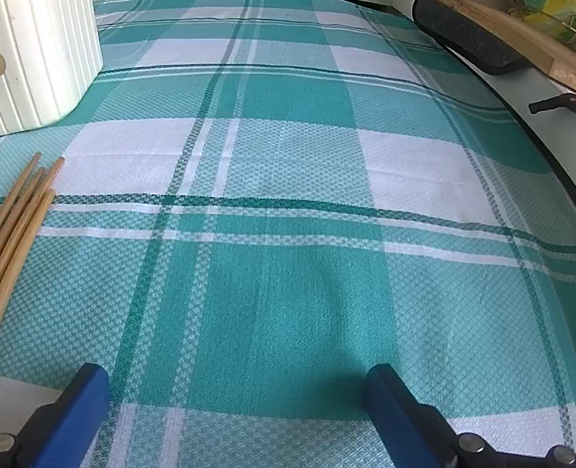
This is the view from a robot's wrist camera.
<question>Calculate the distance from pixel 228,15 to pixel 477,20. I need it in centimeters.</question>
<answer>approximately 30.0 centimeters</answer>
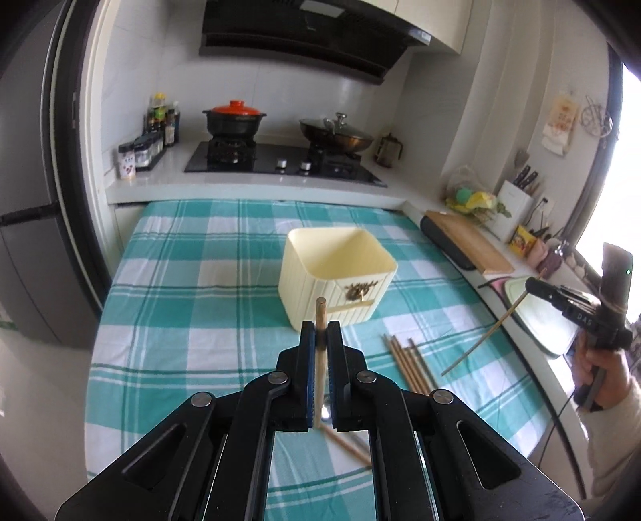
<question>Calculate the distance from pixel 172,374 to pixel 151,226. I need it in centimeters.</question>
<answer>approximately 40.0 centimeters</answer>
